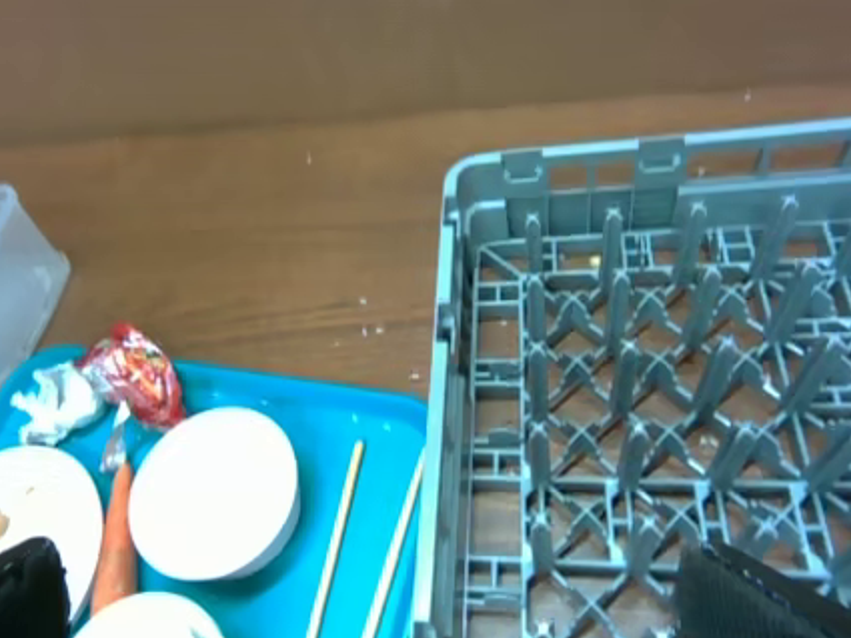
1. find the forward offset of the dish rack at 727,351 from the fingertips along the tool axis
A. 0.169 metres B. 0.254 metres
B.
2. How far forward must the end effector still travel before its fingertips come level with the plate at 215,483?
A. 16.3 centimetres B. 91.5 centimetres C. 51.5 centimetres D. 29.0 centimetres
D.
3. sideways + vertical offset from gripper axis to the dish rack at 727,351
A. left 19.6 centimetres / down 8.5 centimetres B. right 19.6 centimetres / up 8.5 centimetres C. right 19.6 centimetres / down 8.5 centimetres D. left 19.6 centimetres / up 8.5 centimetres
C.
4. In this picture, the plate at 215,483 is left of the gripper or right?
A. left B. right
A.
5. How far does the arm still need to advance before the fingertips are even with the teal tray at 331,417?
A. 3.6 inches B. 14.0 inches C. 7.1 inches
B.
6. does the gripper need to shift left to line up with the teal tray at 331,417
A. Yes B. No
A.
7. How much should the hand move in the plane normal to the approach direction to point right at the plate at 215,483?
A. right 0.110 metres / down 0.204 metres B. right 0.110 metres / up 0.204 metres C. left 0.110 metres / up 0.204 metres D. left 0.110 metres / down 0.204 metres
D.
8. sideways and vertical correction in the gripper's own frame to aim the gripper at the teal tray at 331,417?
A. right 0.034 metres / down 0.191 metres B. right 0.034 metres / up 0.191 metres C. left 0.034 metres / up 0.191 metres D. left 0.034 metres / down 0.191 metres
D.
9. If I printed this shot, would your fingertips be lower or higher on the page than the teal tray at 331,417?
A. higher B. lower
B.
